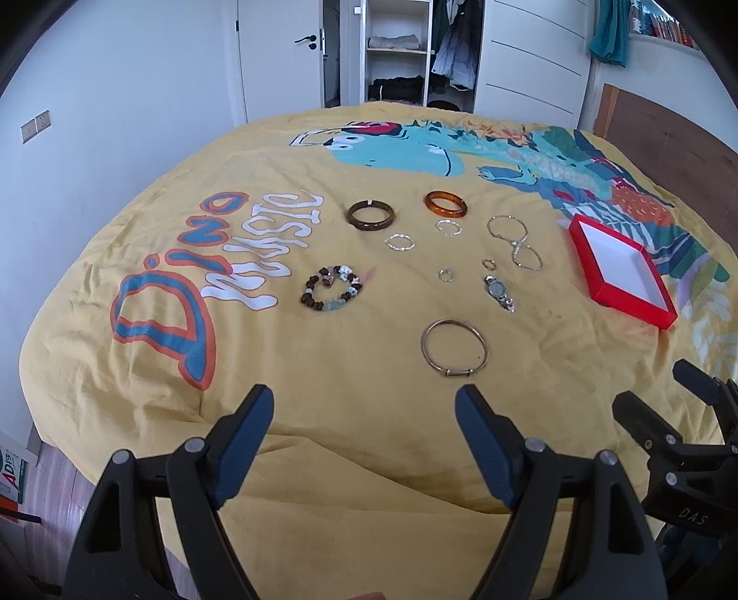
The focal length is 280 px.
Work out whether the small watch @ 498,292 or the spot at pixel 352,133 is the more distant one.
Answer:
The spot at pixel 352,133
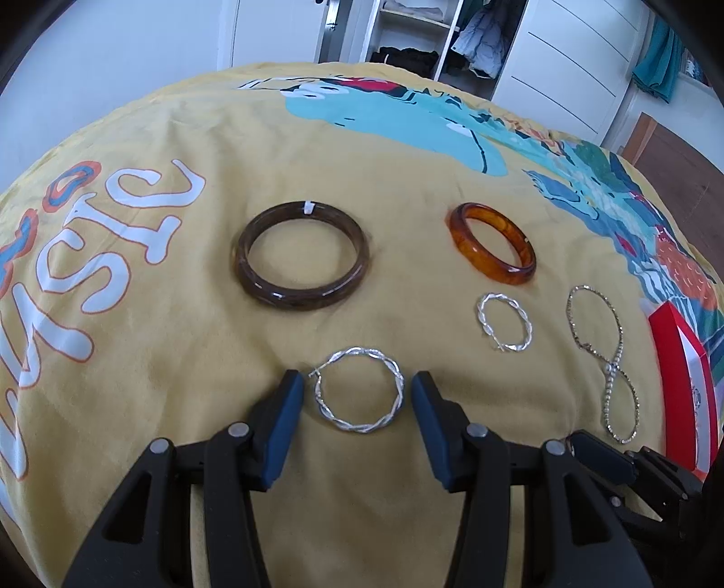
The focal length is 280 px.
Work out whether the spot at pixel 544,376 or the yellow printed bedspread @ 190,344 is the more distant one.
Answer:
The spot at pixel 544,376
